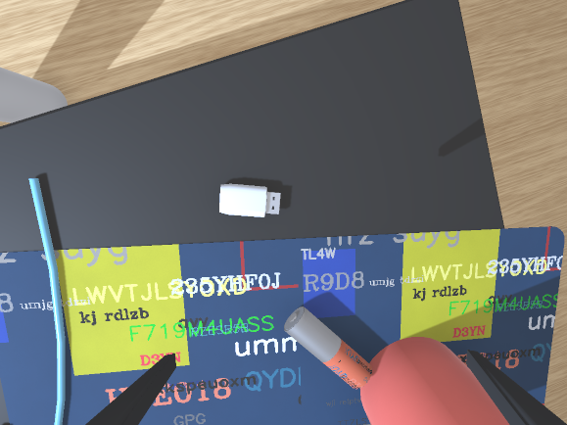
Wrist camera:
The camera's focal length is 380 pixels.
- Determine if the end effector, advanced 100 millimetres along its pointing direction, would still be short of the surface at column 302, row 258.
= Yes.
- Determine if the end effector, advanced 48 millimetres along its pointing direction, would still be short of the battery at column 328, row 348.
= Yes.
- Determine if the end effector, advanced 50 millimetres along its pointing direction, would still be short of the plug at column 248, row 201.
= Yes.
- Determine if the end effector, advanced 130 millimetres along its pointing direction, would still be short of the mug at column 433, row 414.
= No.
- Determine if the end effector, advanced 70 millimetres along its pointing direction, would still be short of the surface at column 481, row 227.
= Yes.
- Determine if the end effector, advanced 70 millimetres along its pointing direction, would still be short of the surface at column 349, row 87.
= Yes.
